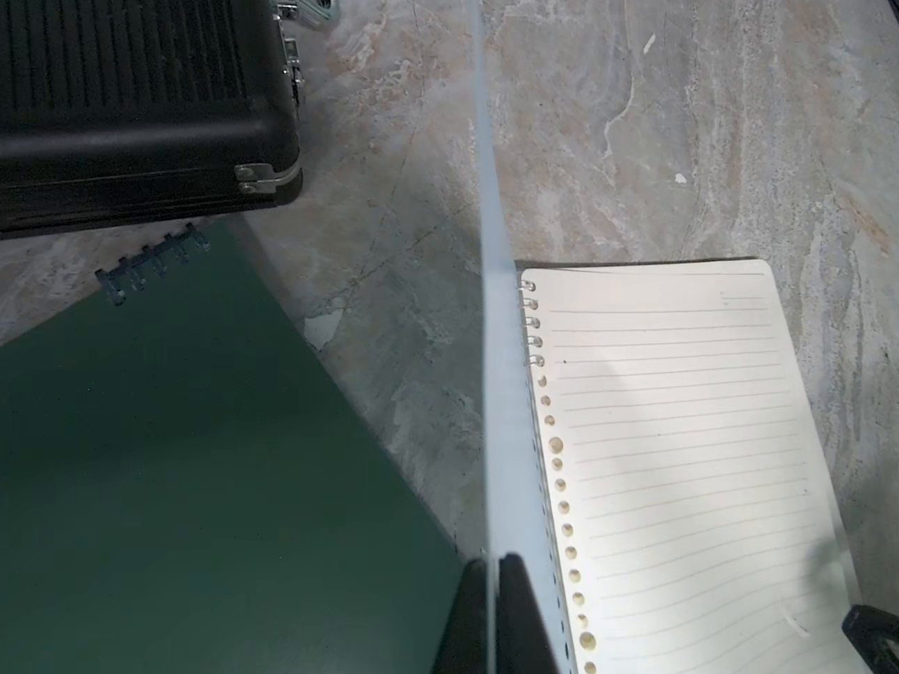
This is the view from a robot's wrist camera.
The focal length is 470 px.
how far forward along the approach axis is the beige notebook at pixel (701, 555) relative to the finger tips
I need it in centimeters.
Roughly 10.4 centimeters.
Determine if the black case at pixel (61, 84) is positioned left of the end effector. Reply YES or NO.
YES.
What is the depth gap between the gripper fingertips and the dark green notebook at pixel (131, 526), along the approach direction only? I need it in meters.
Roughly 0.066 meters.
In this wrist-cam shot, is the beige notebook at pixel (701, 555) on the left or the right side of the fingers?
Right.
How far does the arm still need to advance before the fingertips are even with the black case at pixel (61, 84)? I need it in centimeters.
Roughly 11.9 centimeters.
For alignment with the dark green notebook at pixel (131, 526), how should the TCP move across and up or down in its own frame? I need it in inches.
5.6 inches left; 2.7 inches down.
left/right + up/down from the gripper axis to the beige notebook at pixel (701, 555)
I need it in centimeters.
10.9 centimeters right; 13.6 centimeters down.
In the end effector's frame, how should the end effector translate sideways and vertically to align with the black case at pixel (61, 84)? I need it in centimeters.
15.3 centimeters left; 7.8 centimeters up.
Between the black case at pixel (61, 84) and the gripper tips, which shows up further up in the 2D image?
The black case at pixel (61, 84).
